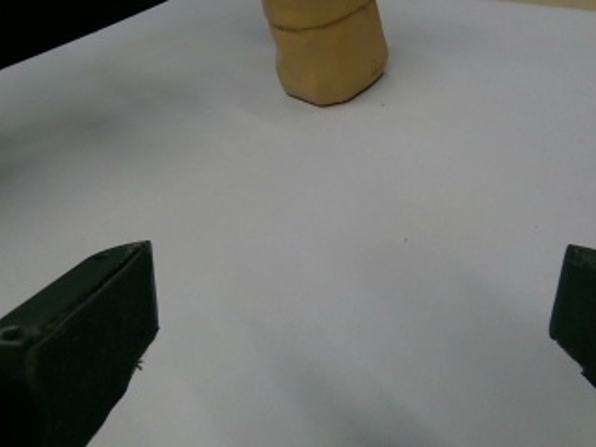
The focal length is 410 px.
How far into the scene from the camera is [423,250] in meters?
0.191

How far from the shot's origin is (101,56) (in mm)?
475

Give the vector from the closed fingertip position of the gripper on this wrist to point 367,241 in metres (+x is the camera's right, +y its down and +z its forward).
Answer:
(0.022, 0.002, 0.091)

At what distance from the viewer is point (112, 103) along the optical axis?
0.380 m

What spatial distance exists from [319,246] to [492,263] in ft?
0.269

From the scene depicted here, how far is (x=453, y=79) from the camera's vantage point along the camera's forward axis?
0.291 metres

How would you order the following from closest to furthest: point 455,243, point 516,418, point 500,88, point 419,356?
point 516,418
point 419,356
point 455,243
point 500,88

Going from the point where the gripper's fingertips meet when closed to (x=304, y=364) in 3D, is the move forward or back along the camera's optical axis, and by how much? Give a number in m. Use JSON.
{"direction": "forward", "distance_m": 0.053}

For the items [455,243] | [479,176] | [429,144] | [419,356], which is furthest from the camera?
[429,144]

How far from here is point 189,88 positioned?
0.368 metres

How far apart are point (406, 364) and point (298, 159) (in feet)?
0.489

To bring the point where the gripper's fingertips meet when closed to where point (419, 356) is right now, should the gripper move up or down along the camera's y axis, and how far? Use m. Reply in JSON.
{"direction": "down", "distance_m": 0.046}

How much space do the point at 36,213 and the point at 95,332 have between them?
0.846 feet

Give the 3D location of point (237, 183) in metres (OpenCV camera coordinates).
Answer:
(-0.038, -0.025, 0.258)

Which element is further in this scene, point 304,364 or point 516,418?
point 304,364

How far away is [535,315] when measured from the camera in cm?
15.8

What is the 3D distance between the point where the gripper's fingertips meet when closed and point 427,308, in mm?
78

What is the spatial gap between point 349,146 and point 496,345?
5.94 inches

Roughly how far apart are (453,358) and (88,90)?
41.8 cm

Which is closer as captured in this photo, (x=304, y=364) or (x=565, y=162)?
(x=304, y=364)

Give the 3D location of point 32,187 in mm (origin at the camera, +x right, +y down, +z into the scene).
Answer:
(-196, -27, 305)

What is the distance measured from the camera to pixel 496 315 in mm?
162

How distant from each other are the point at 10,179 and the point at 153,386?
9.55 inches

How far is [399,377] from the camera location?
0.154m

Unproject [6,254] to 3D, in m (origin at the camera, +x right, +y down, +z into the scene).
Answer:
(-0.181, 0.019, 0.257)

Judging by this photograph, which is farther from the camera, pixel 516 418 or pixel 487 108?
pixel 487 108

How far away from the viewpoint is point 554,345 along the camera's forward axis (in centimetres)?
14.9
